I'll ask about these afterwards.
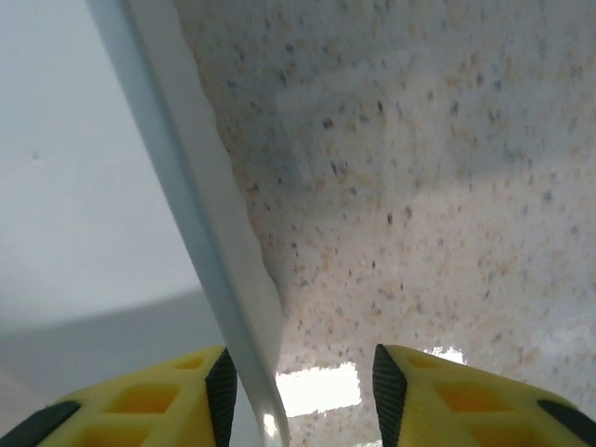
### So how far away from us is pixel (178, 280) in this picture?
142 mm

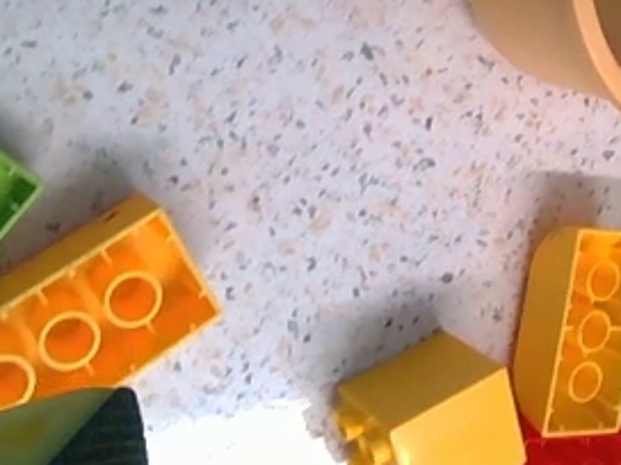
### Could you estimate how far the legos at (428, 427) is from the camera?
240 mm

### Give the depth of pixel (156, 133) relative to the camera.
224 mm

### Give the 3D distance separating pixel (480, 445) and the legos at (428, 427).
19 mm

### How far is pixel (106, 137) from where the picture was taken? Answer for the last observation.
220 mm

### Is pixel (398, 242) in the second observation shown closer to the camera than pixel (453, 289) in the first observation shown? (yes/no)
no

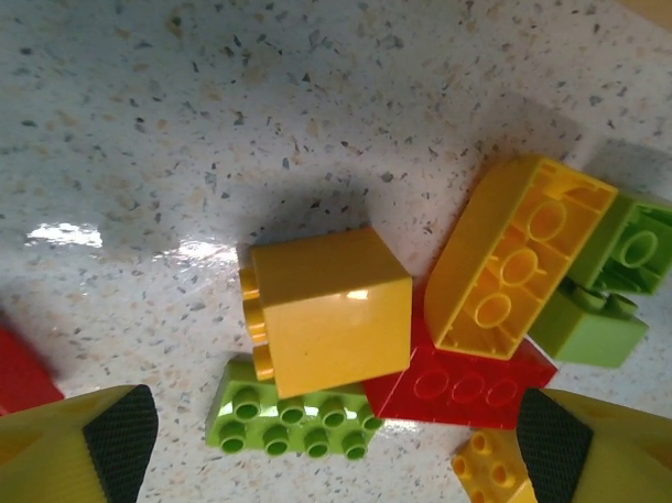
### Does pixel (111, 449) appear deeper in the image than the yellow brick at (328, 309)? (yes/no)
no

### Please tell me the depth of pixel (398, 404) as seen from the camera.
143 mm

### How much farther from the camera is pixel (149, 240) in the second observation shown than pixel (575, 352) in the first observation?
75 mm

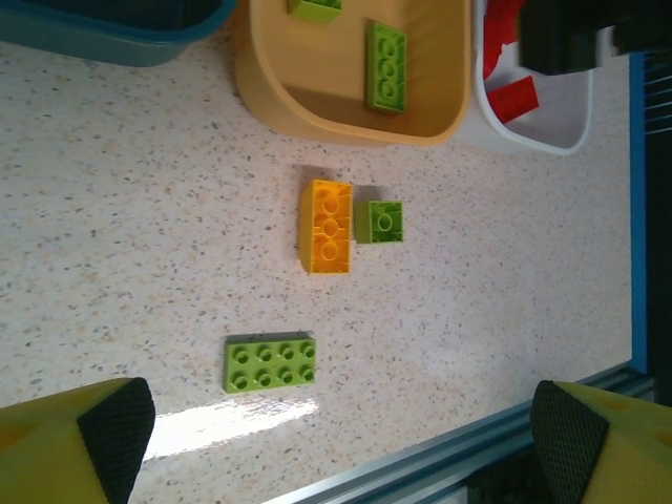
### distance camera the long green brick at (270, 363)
270 mm

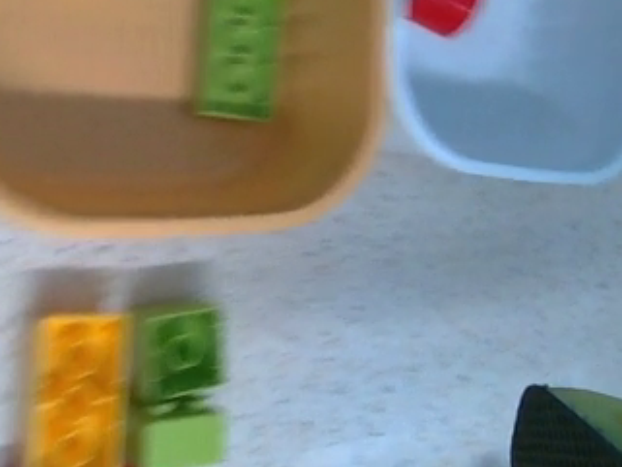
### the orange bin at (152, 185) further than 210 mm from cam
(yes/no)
yes

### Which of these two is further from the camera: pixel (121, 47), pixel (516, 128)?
pixel (516, 128)

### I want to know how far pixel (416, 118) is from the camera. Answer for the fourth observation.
322 mm

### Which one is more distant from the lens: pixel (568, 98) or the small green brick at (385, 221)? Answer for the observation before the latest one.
pixel (568, 98)

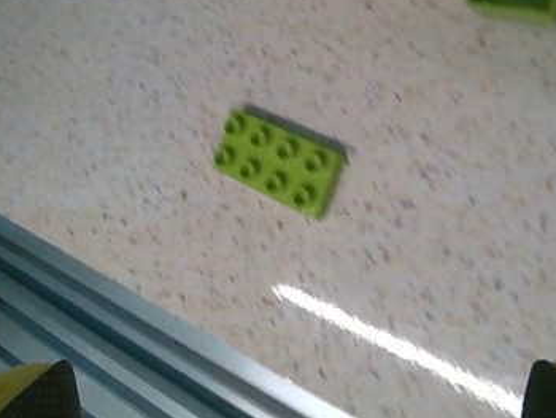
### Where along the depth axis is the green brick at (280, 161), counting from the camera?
283 mm

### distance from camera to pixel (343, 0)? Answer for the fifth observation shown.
288 mm

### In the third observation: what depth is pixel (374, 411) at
144 mm

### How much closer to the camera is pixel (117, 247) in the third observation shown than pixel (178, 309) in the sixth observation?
217 mm

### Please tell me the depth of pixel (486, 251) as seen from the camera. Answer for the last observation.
243 mm

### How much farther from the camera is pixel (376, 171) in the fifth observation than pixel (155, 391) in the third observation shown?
221 mm

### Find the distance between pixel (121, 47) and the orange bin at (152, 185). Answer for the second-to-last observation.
55 mm

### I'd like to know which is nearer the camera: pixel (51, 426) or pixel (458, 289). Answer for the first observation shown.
pixel (51, 426)

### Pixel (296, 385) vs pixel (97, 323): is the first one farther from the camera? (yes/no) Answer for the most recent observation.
no

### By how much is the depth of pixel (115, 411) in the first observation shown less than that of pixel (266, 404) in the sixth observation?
245 mm

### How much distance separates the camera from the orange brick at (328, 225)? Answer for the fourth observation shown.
287 mm

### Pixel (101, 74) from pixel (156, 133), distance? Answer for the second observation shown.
20 mm

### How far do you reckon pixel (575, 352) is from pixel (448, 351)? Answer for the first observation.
46 mm

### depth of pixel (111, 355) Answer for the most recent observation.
369 mm

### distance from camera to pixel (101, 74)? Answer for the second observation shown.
215 mm

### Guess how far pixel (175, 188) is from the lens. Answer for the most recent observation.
333 mm

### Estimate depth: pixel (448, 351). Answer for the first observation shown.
140 mm

